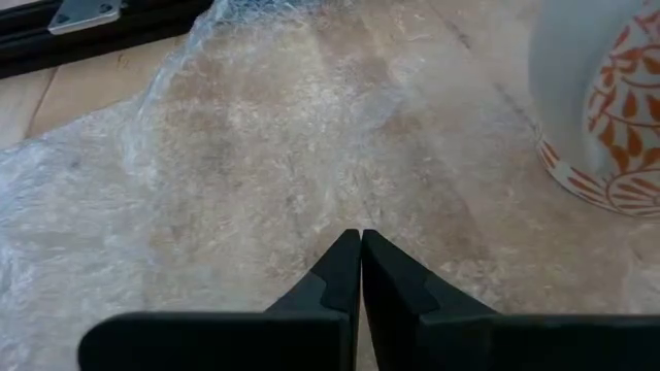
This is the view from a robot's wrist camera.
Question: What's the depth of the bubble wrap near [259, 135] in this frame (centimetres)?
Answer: 18.2 cm

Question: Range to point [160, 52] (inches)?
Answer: 9.2 in

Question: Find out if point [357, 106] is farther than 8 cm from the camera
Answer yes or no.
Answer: yes

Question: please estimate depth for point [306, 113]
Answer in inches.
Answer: 7.4 in

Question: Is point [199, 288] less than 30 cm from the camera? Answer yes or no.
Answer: yes

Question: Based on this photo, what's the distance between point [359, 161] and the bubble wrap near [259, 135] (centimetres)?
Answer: 5.8 cm

